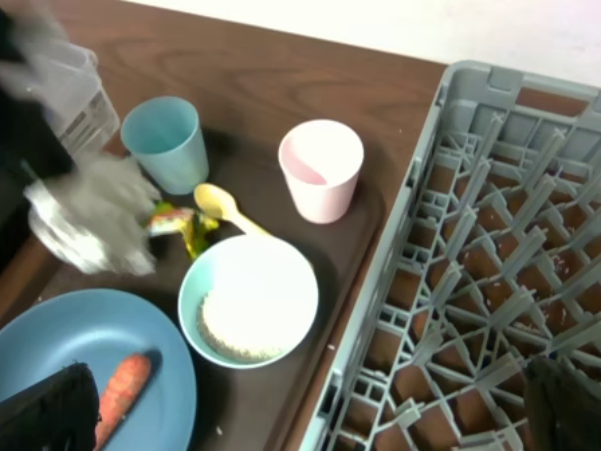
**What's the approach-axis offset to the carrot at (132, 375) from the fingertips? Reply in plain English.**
For the fingertips to be even with the carrot at (132, 375), the arm must advance 21.4 centimetres.

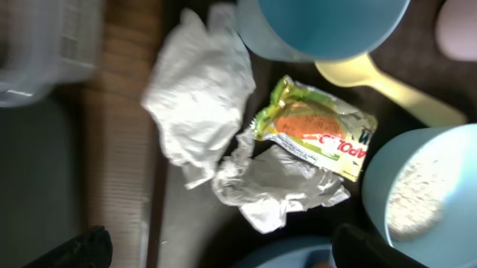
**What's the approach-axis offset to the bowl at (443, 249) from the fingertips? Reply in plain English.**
For the fingertips to be even with the bowl at (443, 249), the arm must advance 9.0 centimetres.

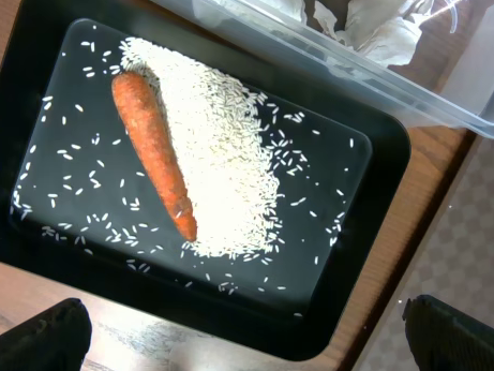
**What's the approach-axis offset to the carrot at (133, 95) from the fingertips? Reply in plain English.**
For the fingertips to be even with the carrot at (133, 95), the arm must advance 16.9 centimetres.

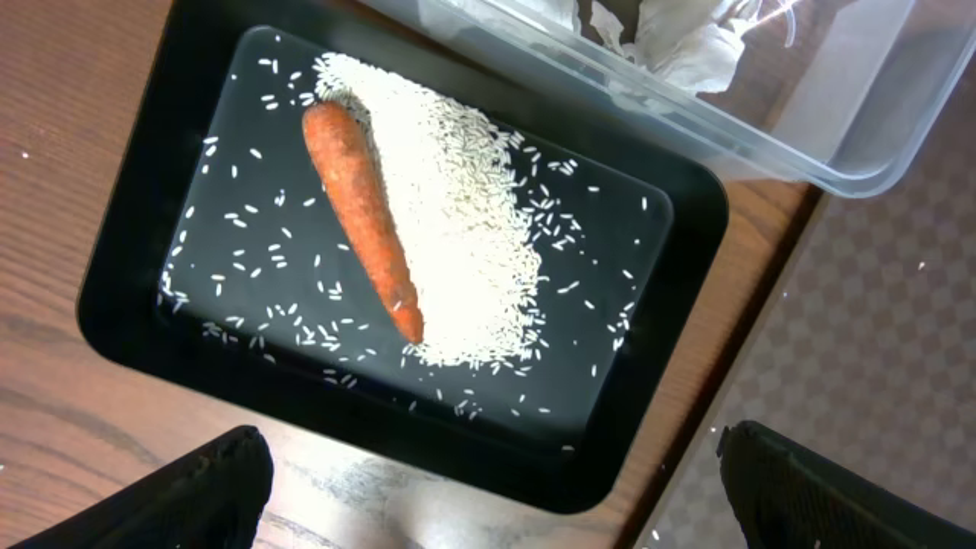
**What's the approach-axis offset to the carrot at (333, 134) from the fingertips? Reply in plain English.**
For the fingertips to be even with the carrot at (333, 134), the arm must advance 16.9 centimetres.

